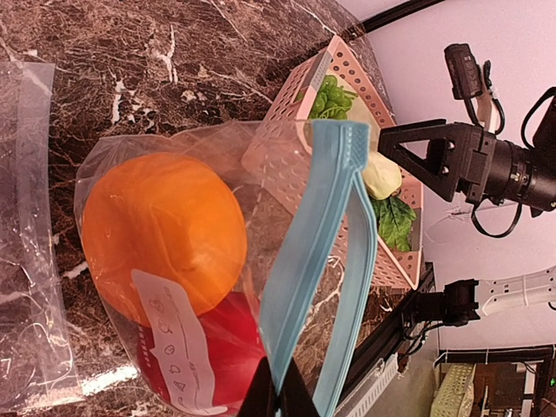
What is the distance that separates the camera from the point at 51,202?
0.157 m

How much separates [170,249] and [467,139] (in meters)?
0.227

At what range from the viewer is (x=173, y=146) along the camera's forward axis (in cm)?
22.3

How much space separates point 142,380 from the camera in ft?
0.583

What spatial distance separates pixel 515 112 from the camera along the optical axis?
54.0 cm

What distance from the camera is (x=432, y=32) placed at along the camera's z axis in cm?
65.3

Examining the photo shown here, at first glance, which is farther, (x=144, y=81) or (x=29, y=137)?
(x=144, y=81)

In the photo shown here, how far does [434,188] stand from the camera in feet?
0.731

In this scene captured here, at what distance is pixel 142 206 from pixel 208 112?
0.608 feet

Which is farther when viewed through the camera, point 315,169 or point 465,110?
point 465,110

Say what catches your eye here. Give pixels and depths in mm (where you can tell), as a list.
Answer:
- zipper (316, 248): 77 mm
- white rectangular label (174, 343): 118 mm
- clear plastic zip-top bag (217, 139)

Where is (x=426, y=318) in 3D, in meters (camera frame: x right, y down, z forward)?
(0.322, 0.224, 0.528)

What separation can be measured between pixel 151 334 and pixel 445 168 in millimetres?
243

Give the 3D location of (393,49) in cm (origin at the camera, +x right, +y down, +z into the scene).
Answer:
(36.3, -47.4, 74.3)

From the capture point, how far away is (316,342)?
322 mm

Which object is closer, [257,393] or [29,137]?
[257,393]

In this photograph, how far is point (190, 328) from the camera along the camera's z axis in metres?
0.116

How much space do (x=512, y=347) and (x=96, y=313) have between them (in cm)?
93.3
